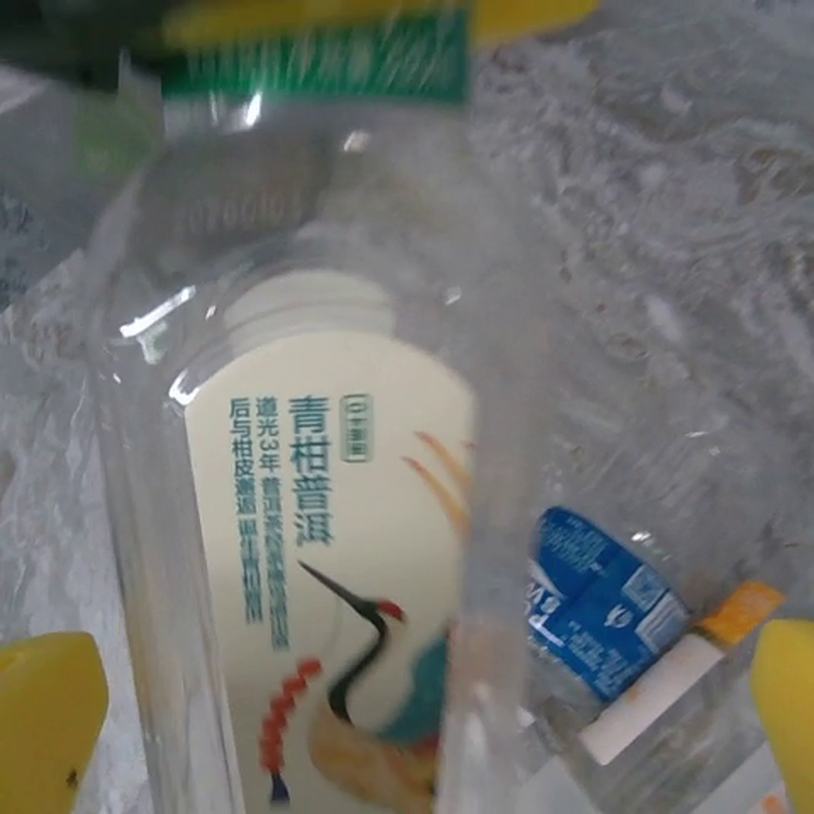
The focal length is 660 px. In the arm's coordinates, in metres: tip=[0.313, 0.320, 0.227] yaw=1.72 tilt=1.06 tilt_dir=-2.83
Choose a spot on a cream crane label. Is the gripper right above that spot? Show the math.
Cream crane label: at (319, 511)
Where the gripper would land: (428, 658)
Error right in the picture ≈ -0.003 m
Error up in the picture ≈ 0.009 m
Picture right, in the arm's axes = (cos(yaw), sin(yaw)) = (cos(1.72), sin(1.72)) = (-0.149, 0.989)
Picture up, in the arm's axes = (-sin(yaw), cos(yaw)) = (-0.989, -0.149)
Move = error right * picture right + error up * picture up = -0.003 * (-0.149, 0.989) + 0.009 * (-0.989, -0.149) = (-0.008, -0.004) m
Target = tip + move = (0.313, 0.320) + (-0.008, -0.004) = (0.305, 0.316) m
Distance to move = sqrt((-0.008)^2 + (-0.004)^2) = 0.009 m
Lined up (within 0.02 m)? 0.009 < 0.02, so yes
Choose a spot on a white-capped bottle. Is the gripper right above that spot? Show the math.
White-capped bottle: at (665, 687)
Where the gripper would land: (428, 658)
Error right in the picture ≈ 0.037 m
Error up in the picture ≈ 0.024 m (measured in the arm's xy plane; from this camera angle, the point appears below the landing spot)
Picture right, in the arm's axes = (cos(yaw), sin(yaw)) = (cos(1.72), sin(1.72)) = (-0.149, 0.989)
Picture up, in the arm's axes = (-sin(yaw), cos(yaw)) = (-0.989, -0.149)
Move = error right * picture right + error up * picture up = 0.037 * (-0.149, 0.989) + 0.024 * (-0.989, -0.149) = (-0.029, 0.033) m
Target = tip + move = (0.313, 0.320) + (-0.029, 0.033) = (0.284, 0.353) m
Distance to move = sqrt((-0.029)^2 + 0.033^2) = 0.044 m
Lined up (within 0.02 m)? 0.044 >= 0.02, so no
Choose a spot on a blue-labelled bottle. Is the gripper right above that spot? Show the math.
Blue-labelled bottle: at (606, 601)
Where the gripper would land: (428, 658)
Error right in the picture ≈ 0.023 m
Error up in the picture ≈ 0.051 m
Picture right, in the arm's axes = (cos(yaw), sin(yaw)) = (cos(1.72), sin(1.72)) = (-0.149, 0.989)
Picture up, in the arm's axes = (-sin(yaw), cos(yaw)) = (-0.989, -0.149)
Move = error right * picture right + error up * picture up = 0.023 * (-0.149, 0.989) + 0.051 * (-0.989, -0.149) = (-0.054, 0.015) m
Target = tip + move = (0.313, 0.320) + (-0.054, 0.015) = (0.259, 0.335) m
Distance to move = sqrt((-0.054)^2 + 0.015^2) = 0.056 m
Lined up (within 0.02 m)? 0.056 >= 0.02, so no
